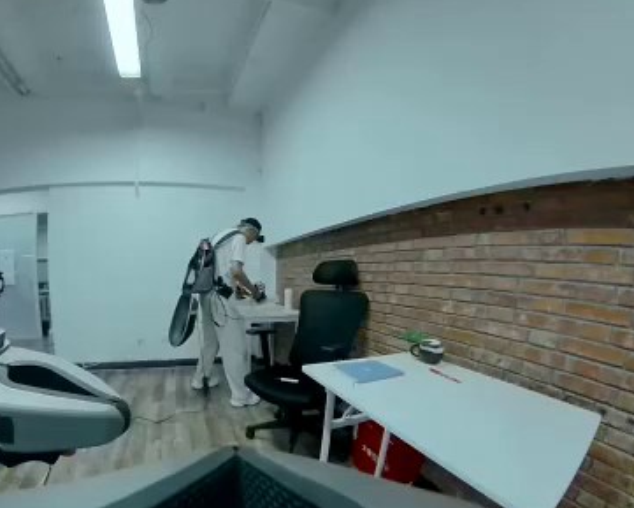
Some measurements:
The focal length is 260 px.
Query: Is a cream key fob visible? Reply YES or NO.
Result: NO
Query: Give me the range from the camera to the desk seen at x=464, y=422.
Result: 0.55 meters
